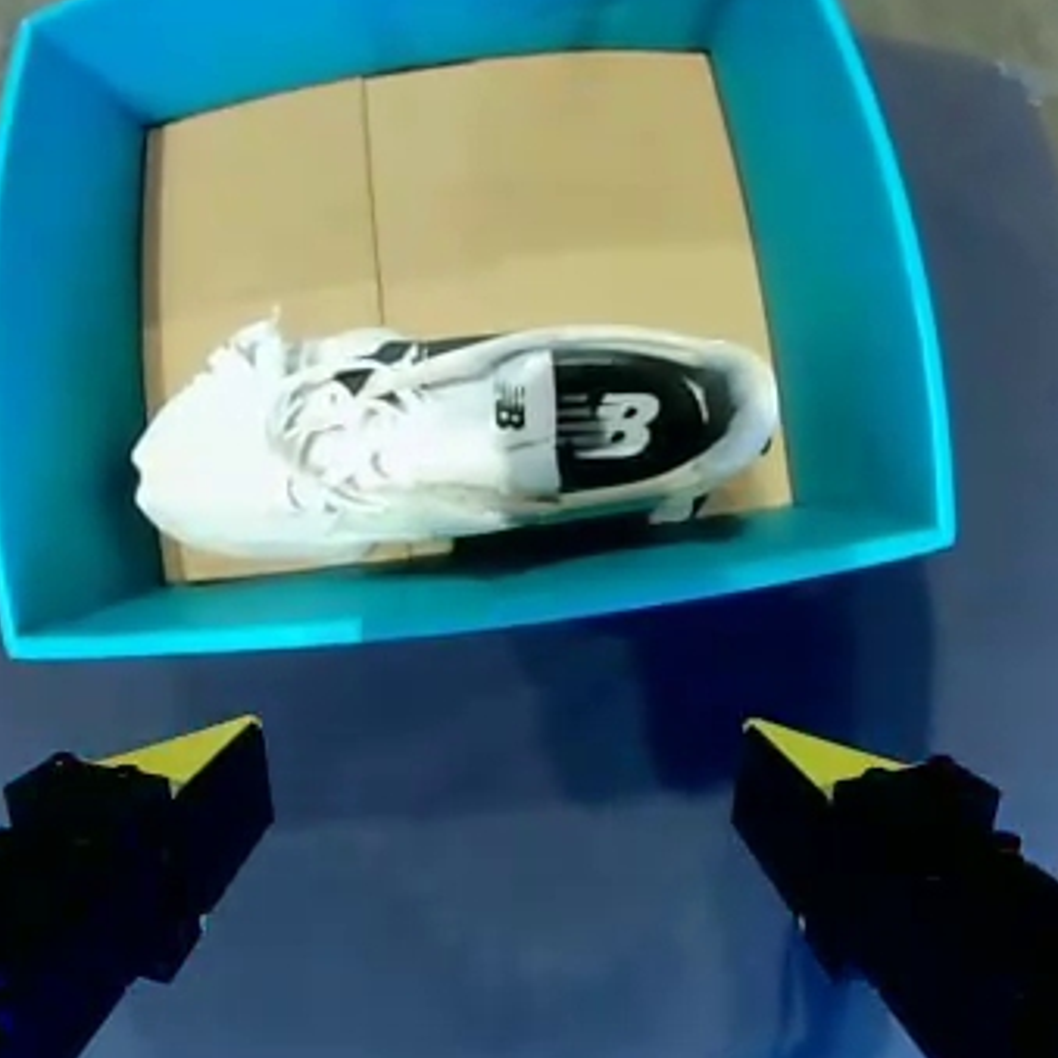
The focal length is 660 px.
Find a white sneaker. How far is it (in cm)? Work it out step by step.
Location: (341, 444)
Opposite edges: (454, 535), (457, 341)
Size in the image = sqrt((457 - 454)**2 + (535 - 341)**2) = 194 px
True size ~ 7.2 cm
Depth = focal length * true size / size in the image = 660 * 7.2 / 194 = 24.5 cm
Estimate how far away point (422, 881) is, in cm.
34.8
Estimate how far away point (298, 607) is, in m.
0.234
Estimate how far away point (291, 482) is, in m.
0.250
